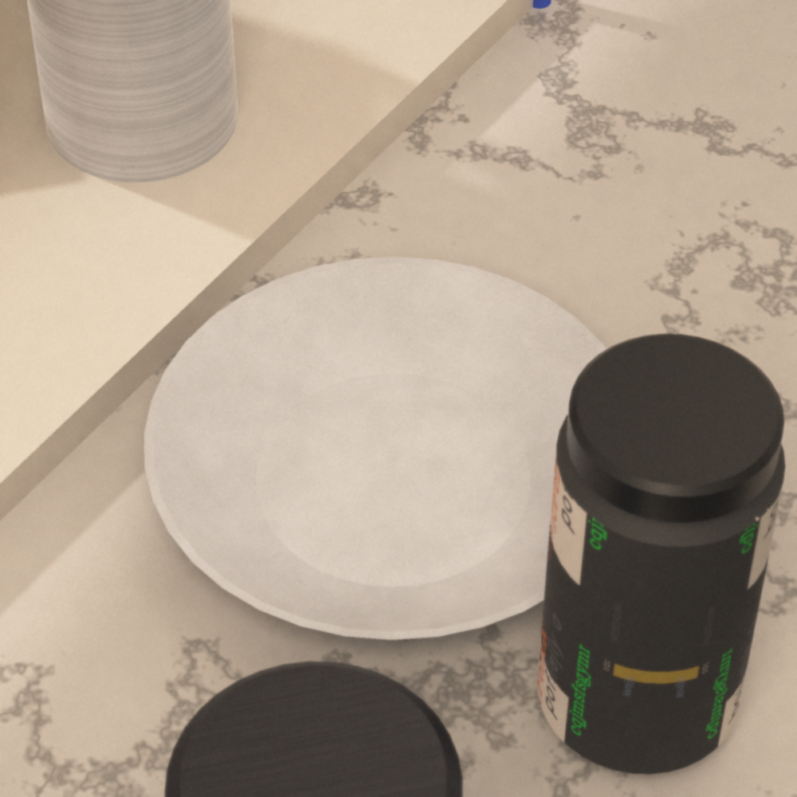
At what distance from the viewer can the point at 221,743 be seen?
59.5cm

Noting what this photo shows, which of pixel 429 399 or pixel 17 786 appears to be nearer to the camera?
pixel 17 786

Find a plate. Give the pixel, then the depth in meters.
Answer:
[370, 445], 0.796 meters

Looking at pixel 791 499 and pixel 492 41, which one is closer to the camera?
pixel 791 499

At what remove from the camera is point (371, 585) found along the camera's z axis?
0.758 metres

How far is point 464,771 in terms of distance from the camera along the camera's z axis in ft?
2.354

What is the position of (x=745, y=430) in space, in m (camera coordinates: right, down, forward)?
(0.091, 0.008, 0.626)

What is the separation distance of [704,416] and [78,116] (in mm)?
307

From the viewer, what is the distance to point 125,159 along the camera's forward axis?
85.2 cm

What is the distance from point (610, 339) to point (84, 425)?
18.5 centimetres

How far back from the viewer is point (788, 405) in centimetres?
81.3

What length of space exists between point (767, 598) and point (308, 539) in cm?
14.8

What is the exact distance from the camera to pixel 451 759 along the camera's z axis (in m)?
0.594

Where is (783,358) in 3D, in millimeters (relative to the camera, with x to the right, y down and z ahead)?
(134, -14, 828)

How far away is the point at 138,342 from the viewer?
2.656 ft

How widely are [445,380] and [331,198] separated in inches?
3.96

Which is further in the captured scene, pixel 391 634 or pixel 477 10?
pixel 477 10

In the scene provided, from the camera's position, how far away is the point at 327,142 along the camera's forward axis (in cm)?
87.5
